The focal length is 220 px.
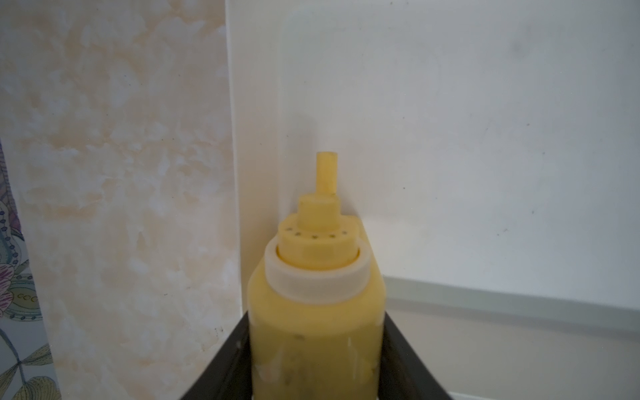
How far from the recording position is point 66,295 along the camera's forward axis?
19.2 centimetres

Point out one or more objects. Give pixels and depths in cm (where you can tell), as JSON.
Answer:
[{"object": "white tray", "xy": [484, 138], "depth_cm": 11.6}, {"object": "yellow sharpener", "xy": [312, 250]}]

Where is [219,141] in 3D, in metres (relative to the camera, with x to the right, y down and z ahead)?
(-0.063, -0.032, 0.144)

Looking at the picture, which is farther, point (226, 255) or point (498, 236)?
point (226, 255)

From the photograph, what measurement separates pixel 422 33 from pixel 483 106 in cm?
4.6

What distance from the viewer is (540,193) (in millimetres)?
116

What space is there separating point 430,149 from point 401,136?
0.056ft

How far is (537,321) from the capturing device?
0.130 meters

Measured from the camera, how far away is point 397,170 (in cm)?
12.6

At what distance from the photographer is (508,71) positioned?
0.109m

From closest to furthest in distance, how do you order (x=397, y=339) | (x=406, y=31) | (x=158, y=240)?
(x=397, y=339), (x=406, y=31), (x=158, y=240)

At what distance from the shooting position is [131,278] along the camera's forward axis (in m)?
0.177

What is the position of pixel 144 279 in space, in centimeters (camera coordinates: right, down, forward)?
(-13.5, 6.1, 17.5)

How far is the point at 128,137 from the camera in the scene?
0.154 metres

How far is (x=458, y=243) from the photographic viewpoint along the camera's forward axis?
0.419 ft

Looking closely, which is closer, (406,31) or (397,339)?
(397,339)

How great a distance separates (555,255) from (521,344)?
0.164ft

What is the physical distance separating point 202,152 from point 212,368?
0.398 ft
